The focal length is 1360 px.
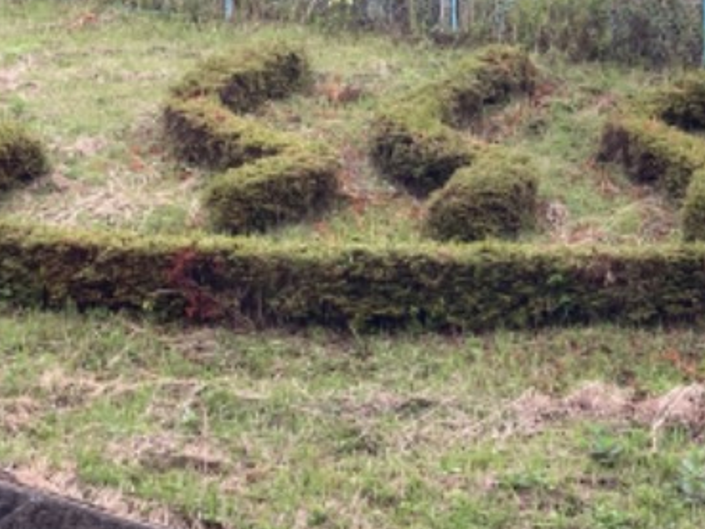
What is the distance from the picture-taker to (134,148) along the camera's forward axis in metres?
7.31

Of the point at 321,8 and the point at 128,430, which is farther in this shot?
the point at 321,8

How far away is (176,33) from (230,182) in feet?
11.4

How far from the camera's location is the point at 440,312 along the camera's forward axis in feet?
17.3

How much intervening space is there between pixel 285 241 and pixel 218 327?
60 cm

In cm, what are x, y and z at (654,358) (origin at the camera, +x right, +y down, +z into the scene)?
(112, 35, 500)

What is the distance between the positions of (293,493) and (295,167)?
98.3 inches

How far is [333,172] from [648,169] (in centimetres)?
166

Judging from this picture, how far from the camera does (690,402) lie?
14.6ft

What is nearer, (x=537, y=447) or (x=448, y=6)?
(x=537, y=447)

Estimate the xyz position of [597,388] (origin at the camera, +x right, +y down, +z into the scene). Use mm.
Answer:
(846, 430, 4676)

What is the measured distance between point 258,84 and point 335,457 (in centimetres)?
389

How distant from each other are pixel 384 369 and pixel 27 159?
8.67ft

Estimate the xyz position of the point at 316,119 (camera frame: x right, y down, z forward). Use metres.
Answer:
(-0.21, -0.83, 7.79)

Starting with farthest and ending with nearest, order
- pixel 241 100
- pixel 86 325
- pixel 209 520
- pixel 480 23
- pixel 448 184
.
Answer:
pixel 480 23 > pixel 241 100 > pixel 448 184 > pixel 86 325 > pixel 209 520

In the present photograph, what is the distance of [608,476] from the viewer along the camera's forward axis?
4167 millimetres

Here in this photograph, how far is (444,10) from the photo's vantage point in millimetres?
9381

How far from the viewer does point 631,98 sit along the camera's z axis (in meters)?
7.65

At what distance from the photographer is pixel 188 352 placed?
5.15 metres

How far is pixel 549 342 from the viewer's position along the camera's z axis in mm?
5153

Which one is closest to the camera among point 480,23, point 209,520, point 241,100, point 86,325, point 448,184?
point 209,520

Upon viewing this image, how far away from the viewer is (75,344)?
5.17m

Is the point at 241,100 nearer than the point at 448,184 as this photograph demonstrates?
No
